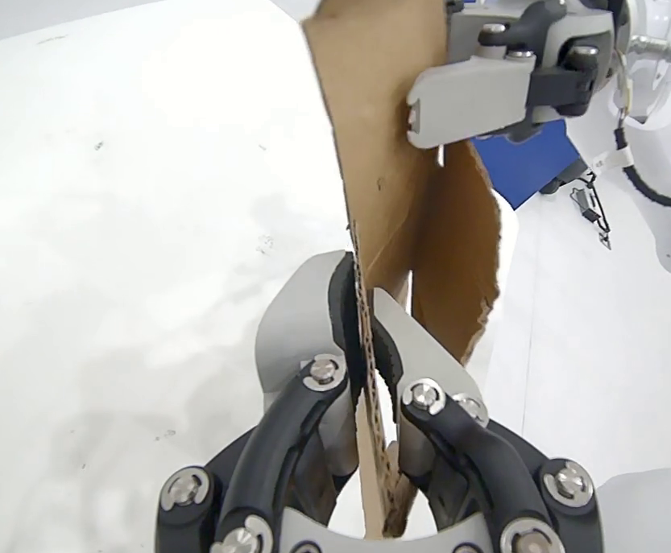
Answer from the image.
the carton at column 382, row 123 depth value:
11.4 centimetres.
pixel column 10, row 175-pixel column 569, row 76 closer to camera:
Pixel column 569, row 76.
additional distance pixel column 159, row 113 beyond pixel column 341, row 75:
32.3 centimetres.
